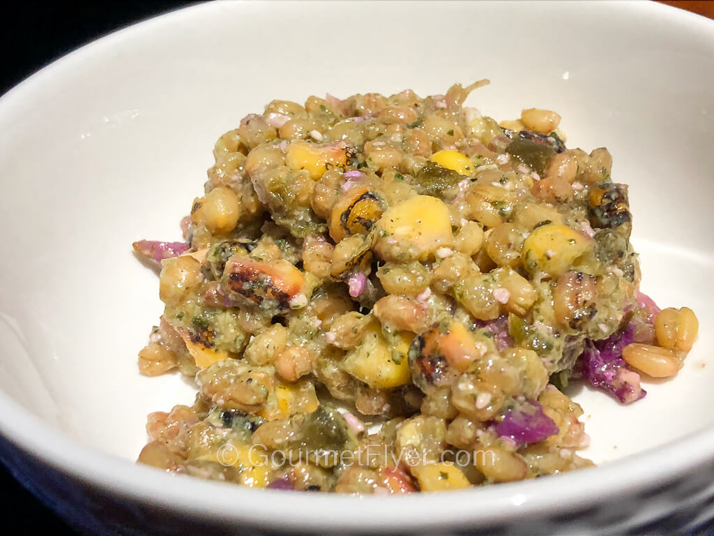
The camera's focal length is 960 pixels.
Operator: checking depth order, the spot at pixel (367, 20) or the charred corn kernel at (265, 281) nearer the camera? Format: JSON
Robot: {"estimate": "charred corn kernel at (265, 281)"}
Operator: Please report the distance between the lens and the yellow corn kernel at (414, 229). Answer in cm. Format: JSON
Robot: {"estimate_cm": 12.3}
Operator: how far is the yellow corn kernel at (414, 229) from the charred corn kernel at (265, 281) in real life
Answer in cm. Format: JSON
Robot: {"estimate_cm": 2.1}
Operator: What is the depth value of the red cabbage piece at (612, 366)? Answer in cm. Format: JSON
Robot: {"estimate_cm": 13.2}
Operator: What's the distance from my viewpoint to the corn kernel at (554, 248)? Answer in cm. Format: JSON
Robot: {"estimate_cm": 12.1}
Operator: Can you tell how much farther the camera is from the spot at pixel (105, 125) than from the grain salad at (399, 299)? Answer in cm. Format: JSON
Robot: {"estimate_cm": 2.9}
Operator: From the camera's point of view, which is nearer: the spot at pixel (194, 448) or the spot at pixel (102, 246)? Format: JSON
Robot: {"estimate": "spot at pixel (194, 448)"}
